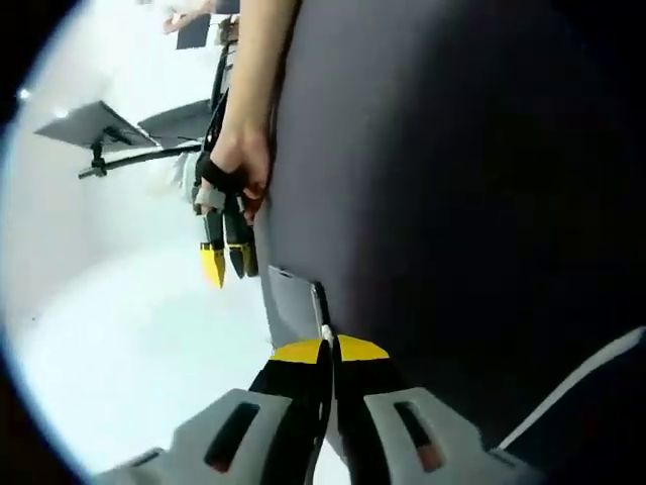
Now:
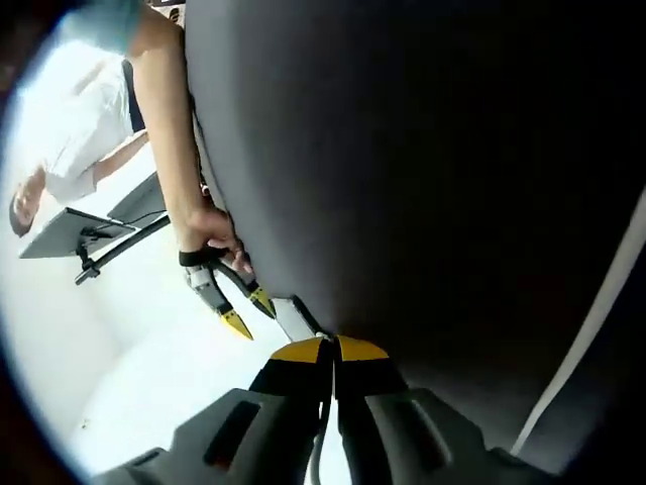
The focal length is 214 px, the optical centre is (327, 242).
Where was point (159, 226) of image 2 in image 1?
[183, 152]
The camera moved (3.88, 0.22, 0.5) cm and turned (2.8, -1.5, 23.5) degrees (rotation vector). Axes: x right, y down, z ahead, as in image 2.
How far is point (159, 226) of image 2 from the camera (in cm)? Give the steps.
Match in image 1: (183, 152)
Lens distortion: too large to triangulate
Depth ≈ 59.8 cm
